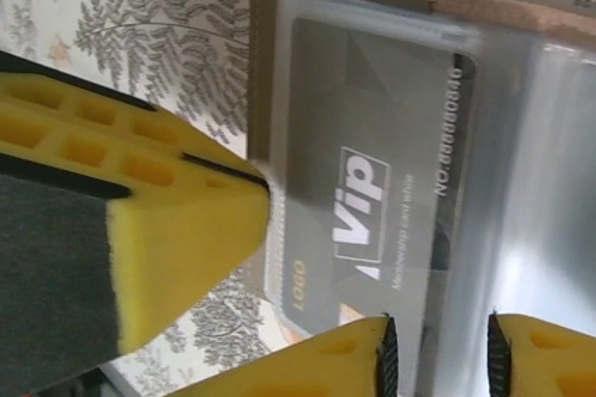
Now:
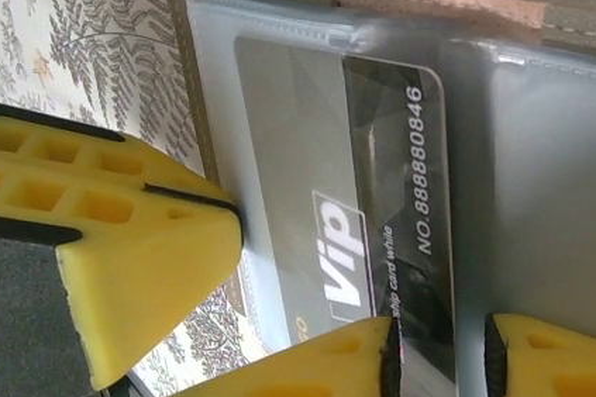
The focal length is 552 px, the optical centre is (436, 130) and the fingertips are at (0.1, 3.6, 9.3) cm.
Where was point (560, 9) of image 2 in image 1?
out of view
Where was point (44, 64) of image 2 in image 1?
[63, 49]
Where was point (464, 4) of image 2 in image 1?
[547, 20]
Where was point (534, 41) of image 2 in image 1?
out of view
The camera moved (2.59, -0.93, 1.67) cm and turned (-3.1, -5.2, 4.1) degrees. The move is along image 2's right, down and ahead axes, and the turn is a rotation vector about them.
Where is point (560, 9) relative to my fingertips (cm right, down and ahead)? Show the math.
Match in image 1: out of view, so can't triangulate
Depth ≈ 7.9 cm
Right of the camera = (x − centre x) × depth / focal length = (560 − 436) × 7.9 / 552 = 1.8 cm
Down from the camera = (y − centre y) × depth / focal length = (9 − 130) × 7.9 / 552 = -1.7 cm
From the fingertips = (right, down, depth) − fingertips = (1.8, -1.7, 7.9) − (0.1, 3.6, 9.3) = (1.7, -5.3, -1.4) cm
Between the fingers? no
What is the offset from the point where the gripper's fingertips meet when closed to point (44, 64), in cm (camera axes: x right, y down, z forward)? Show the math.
Match in image 1: (63, 49)
Lens distortion: small
With the camera's turn undone = (63, 49) rotated by (3.1, 5.2, -4.1) degrees = (124, 48)
Shift in x = 124 − 44 = 80 px
Pixels from centre = 124 − 436 = -312 px
Depth = (focal length × move right − pixels from centre × move ahead) / shift = (552 × 2.59 − (-312) × 1.67) / 80 = (1429.68 − (-521.04)) / 80 = 1950.72 / 80 = 24.4 cm
Right of the camera ≈ -17.6 cm
Down from the camera ≈ -3.0 cm
From the fingertips = (right, down, depth) − fingertips = (-17.6, -3.0, 24.4) − (0.1, 3.6, 9.3) = (-17.7, -6.6, 15.1) cm
Between the fingers? no
